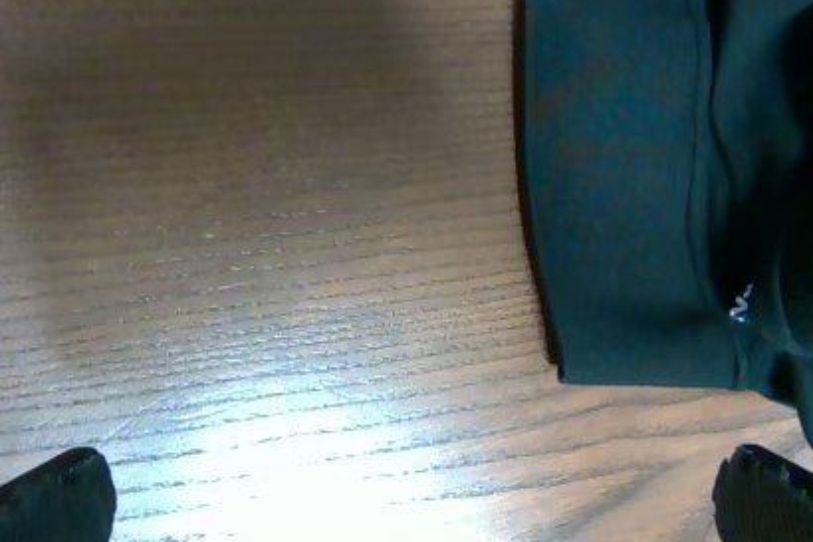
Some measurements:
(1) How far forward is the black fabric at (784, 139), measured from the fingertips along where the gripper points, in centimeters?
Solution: About 13.3 cm along the axis.
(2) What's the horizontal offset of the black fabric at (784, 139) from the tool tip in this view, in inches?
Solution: 4.7 in right, more or less.
